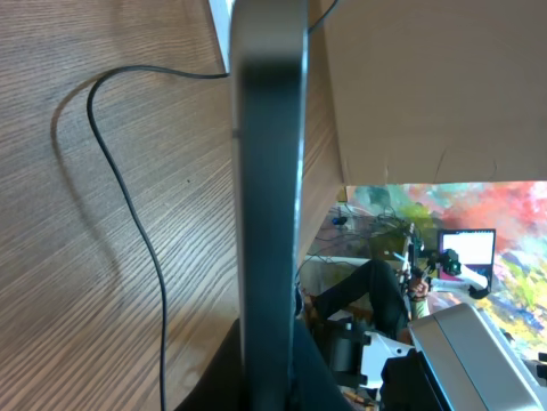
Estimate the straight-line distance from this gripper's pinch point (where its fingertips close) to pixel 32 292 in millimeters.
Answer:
234

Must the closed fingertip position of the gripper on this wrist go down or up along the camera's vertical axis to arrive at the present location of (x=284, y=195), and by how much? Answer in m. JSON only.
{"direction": "up", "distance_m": 0.035}

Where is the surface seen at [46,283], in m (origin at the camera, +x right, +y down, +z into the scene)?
(-0.166, 0.057, 0.265)

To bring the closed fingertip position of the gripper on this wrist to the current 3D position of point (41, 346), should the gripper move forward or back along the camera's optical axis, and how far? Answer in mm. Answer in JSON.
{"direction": "forward", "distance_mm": 168}

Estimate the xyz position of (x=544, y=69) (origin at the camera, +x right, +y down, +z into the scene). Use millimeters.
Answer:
(487, -245, 664)

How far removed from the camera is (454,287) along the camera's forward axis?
2.24 m

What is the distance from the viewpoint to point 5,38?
0.24m

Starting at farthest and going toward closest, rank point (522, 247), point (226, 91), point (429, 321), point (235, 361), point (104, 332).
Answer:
point (522, 247)
point (226, 91)
point (104, 332)
point (429, 321)
point (235, 361)

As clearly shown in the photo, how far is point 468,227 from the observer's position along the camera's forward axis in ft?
7.17

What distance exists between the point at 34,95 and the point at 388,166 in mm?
754

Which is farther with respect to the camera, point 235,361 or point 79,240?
point 79,240

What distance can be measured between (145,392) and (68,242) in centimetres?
17.5

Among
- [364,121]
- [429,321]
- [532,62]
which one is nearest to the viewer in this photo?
[429,321]

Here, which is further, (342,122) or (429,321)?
(342,122)

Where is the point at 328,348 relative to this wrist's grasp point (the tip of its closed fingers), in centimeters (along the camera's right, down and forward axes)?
(7.1, 14.5, 36.6)

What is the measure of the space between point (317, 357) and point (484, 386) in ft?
0.23

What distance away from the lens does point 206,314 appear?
17.39 inches

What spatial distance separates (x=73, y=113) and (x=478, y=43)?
27.75 inches

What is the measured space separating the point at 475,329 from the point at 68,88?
0.30 metres

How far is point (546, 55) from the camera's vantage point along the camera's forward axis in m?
0.65

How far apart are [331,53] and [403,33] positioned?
150 mm

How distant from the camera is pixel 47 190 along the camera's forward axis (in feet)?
0.87

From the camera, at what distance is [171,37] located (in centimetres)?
37.6

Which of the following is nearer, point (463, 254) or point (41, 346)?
point (41, 346)

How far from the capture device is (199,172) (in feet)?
1.39

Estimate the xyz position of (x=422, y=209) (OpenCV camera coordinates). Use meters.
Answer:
(0.898, 0.024, 2.238)

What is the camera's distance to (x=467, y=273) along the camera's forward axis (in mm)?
2197
